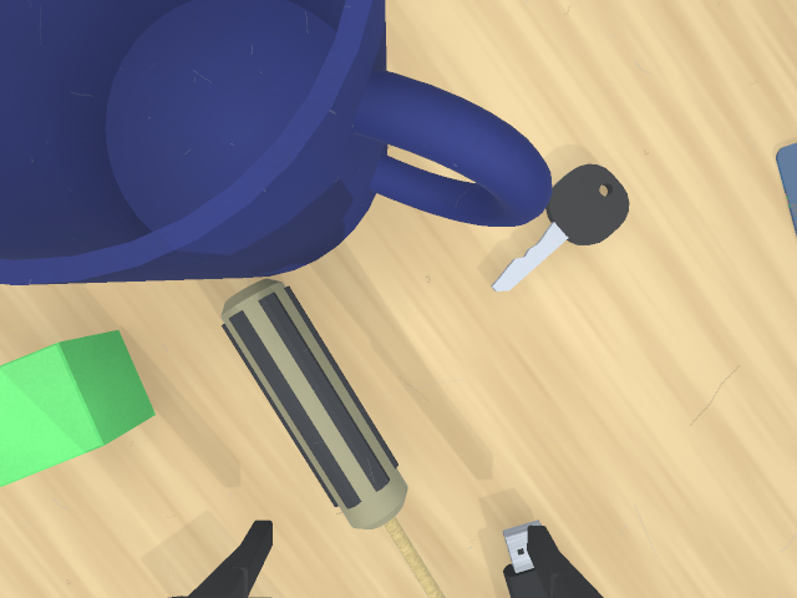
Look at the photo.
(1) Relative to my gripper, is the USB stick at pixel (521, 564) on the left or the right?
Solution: right
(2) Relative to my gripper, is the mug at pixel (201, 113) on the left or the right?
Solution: left
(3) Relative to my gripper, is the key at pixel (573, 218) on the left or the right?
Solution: right
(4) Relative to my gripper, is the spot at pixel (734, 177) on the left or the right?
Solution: right
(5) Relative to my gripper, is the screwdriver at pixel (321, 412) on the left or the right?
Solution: left
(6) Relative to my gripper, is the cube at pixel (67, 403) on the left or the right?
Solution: left
